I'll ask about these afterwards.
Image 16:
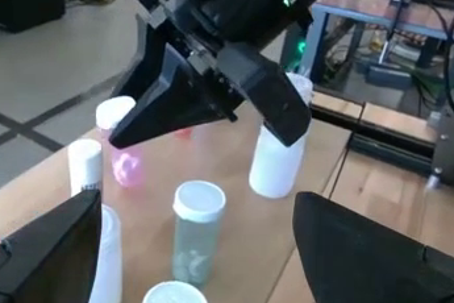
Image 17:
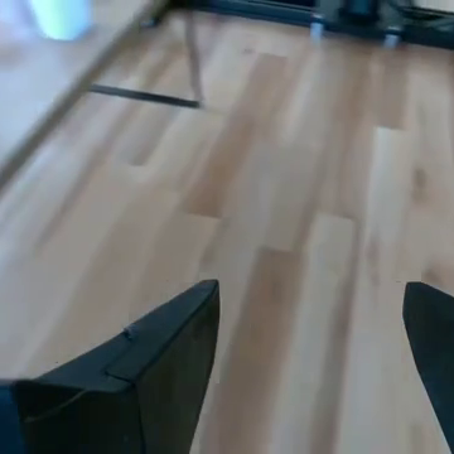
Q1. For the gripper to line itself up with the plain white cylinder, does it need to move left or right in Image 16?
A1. Left.

